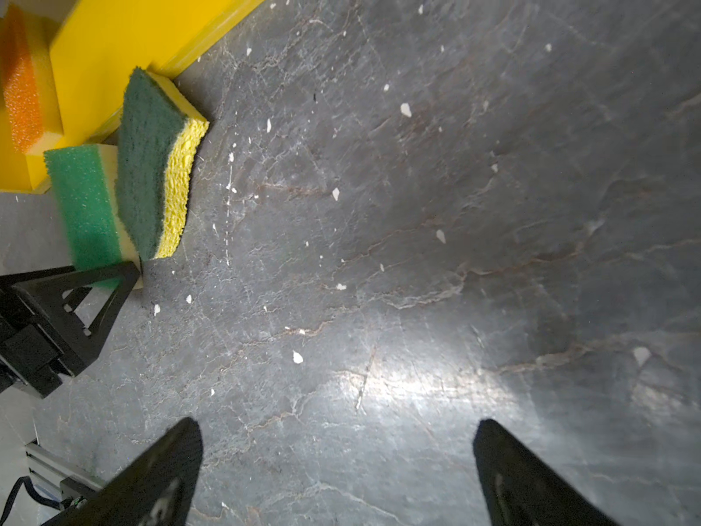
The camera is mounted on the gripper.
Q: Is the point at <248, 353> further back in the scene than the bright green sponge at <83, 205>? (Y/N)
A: N.
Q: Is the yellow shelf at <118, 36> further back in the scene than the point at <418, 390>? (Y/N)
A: Y.
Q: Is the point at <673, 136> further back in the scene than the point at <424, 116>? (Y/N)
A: N.
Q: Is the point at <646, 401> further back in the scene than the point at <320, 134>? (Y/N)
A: N.
